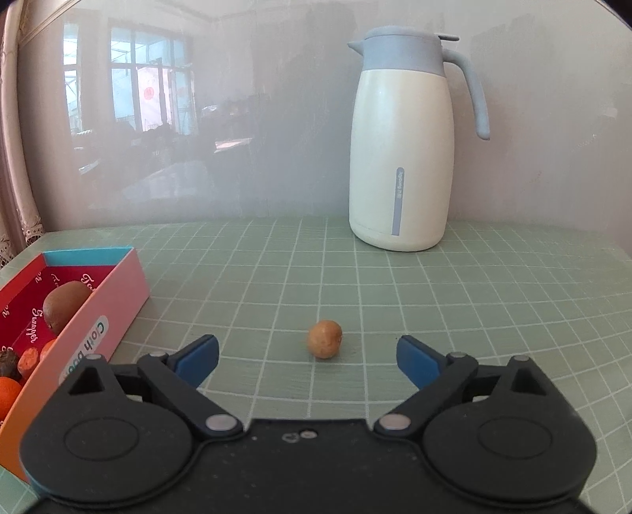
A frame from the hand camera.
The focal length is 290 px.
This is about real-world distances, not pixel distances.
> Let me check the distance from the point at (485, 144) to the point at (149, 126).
The point at (485, 144) and the point at (149, 126) are 0.533 m apart.
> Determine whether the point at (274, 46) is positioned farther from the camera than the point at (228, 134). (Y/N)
N
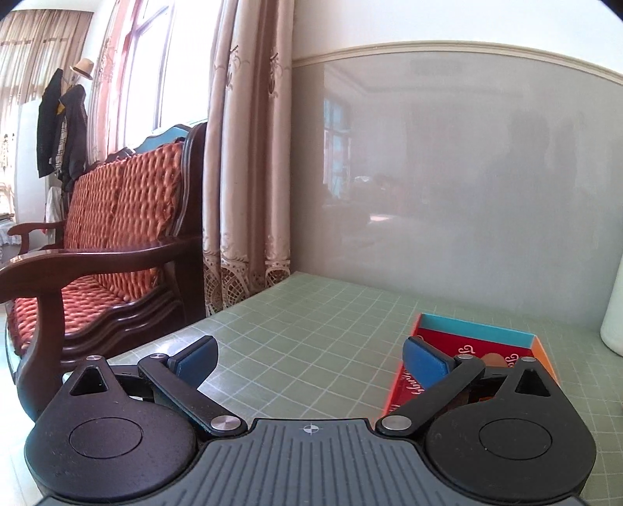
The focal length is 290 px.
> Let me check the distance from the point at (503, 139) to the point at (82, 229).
The point at (503, 139) and the point at (82, 229) are 1.649 m apart.
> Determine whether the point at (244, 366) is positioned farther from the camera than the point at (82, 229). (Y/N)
N
